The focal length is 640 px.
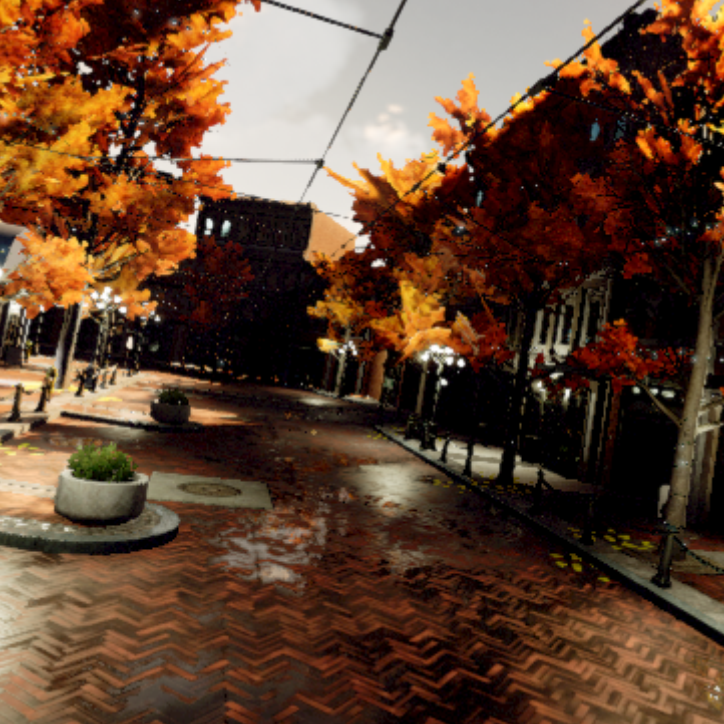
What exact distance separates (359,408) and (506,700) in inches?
1237

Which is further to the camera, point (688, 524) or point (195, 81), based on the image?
point (195, 81)

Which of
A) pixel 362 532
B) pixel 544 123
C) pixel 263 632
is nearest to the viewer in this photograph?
pixel 263 632

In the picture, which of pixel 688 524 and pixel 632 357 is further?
pixel 688 524

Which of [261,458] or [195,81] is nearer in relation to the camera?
[261,458]

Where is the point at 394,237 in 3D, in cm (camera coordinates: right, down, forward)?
(136, -486, 2450)

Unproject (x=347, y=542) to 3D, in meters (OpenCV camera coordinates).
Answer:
(-0.13, 2.60, 9.68)

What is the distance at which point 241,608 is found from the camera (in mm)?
6836

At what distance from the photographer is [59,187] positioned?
1380cm

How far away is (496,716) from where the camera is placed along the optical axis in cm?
527

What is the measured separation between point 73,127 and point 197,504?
7.53 meters

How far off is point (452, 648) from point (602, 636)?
2.01m

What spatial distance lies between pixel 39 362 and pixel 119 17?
60.1 feet

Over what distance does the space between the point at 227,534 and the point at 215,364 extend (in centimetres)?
4618

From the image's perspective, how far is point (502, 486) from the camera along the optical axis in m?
15.7

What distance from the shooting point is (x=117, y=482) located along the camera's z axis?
8.75m

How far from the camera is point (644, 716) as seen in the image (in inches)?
217

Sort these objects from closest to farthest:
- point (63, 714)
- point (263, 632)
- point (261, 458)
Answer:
point (63, 714), point (263, 632), point (261, 458)

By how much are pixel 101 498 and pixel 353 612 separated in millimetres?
3441

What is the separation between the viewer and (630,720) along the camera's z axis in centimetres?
542

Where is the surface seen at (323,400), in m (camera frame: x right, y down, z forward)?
(-2.02, 2.14, 39.19)

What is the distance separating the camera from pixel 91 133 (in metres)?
13.1

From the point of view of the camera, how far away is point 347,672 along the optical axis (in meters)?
5.74
